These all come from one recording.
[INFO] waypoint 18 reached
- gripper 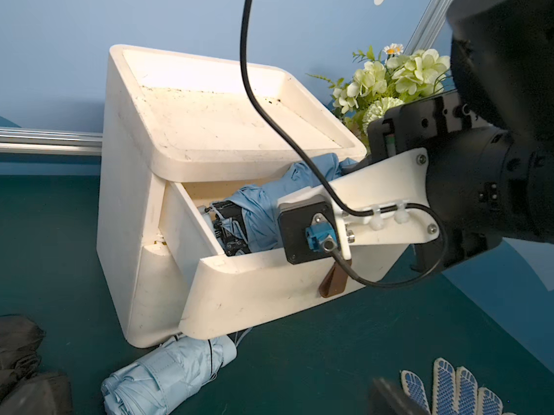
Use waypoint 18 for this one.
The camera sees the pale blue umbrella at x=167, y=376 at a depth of 30.8 cm.
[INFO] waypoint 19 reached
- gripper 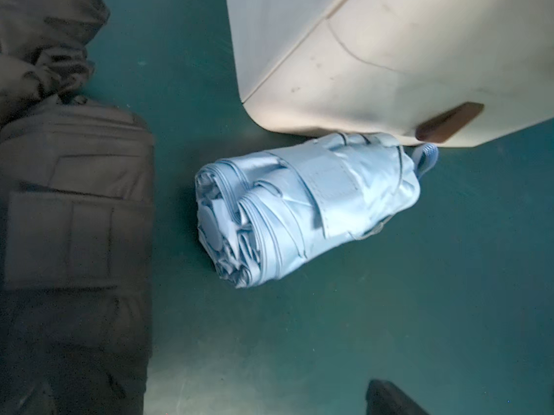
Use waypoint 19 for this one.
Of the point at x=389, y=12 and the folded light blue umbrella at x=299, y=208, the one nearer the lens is the point at x=389, y=12.
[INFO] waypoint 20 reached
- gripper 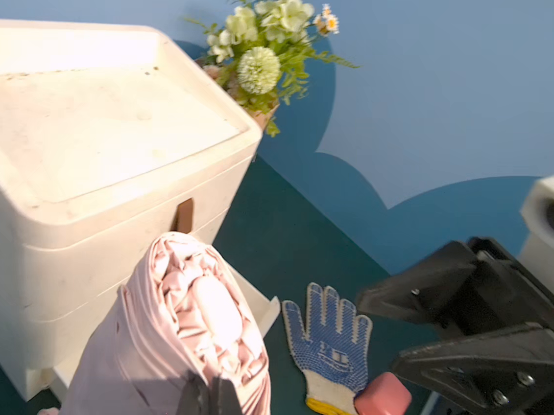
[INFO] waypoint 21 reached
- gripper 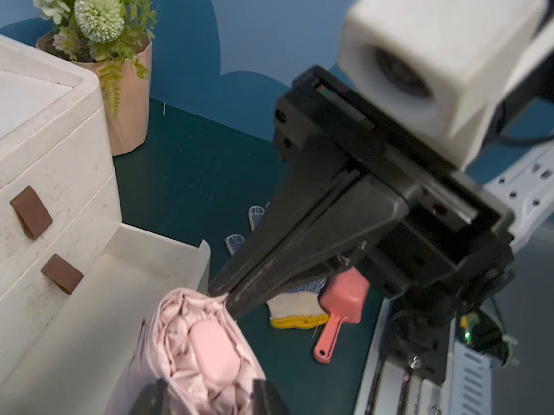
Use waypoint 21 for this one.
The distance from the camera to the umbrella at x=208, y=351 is 9.8 cm.
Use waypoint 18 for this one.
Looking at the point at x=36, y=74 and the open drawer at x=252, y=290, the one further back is the point at x=36, y=74.
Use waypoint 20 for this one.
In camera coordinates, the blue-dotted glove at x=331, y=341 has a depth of 52.5 cm.
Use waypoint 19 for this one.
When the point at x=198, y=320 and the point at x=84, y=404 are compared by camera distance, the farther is the point at x=198, y=320.
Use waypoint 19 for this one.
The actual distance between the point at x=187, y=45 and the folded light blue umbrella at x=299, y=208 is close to 11.7 cm.
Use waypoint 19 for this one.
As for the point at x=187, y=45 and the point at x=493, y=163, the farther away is the point at x=493, y=163.
